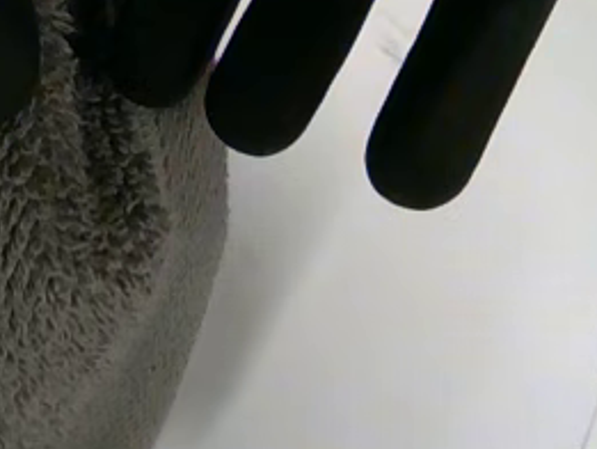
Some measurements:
Give me the range from the camera to the spot at pixel <341, 163>. Measure in inches.
10.2

With the spot at pixel <190, 424> as zero, what's the depth of the spot at pixel <506, 124>? Measure in inches.
5.6

Depth of the spot at pixel <492, 342> from the viewer? Measure in inches.
10.3

quick check: the spot at pixel <273, 434> or the spot at pixel <417, 376> closer to cam?
spot at pixel <273, 434>

How far is the spot at pixel <536, 443> from where the picture was taken? Measure in inches.
10.0

